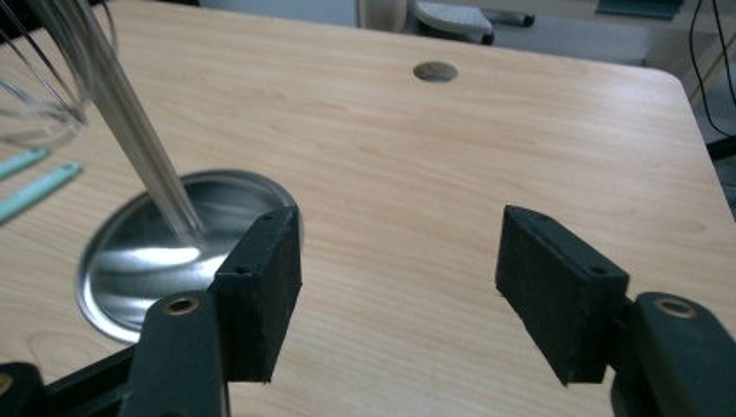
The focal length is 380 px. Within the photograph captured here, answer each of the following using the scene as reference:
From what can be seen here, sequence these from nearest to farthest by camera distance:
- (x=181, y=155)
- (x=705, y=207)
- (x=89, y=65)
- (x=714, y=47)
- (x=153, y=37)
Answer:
(x=89, y=65), (x=705, y=207), (x=181, y=155), (x=153, y=37), (x=714, y=47)

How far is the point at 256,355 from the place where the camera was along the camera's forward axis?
72 mm

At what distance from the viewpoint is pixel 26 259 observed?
0.824 ft

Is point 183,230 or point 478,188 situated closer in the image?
point 183,230

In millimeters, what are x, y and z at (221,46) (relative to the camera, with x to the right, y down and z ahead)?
(-186, -206, 478)

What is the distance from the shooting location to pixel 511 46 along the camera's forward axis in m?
1.76

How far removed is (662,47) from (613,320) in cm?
191.8

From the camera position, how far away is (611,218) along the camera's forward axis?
0.27 metres

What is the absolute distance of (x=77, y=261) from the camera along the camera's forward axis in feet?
0.82

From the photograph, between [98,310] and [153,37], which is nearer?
[98,310]

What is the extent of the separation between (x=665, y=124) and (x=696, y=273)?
0.569ft

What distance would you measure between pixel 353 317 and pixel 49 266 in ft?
0.67

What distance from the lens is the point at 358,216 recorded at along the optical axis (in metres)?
0.27

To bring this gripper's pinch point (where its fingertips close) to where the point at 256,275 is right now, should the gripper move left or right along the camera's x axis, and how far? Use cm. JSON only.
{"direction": "left", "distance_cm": 2.9}

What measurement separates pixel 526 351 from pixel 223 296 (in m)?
0.18

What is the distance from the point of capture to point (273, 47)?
0.47 meters

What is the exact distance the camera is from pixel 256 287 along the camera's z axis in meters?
0.07

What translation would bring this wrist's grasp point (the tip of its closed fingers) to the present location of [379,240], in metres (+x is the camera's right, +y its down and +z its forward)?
(-0.001, 0.015, 0.144)

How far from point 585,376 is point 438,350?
13.8 centimetres

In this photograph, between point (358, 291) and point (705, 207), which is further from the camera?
point (705, 207)

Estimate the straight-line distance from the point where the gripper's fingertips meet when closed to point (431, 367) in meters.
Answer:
0.12

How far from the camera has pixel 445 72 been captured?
0.42 meters

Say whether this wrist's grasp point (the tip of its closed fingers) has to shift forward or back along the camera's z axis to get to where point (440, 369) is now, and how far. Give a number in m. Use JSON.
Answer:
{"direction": "forward", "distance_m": 0.085}

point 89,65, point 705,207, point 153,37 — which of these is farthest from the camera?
point 153,37

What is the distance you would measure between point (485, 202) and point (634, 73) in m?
0.28

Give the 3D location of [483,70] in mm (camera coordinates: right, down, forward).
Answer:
(129, -153, 417)

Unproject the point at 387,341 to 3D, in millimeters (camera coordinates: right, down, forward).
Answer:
(12, 74, 208)
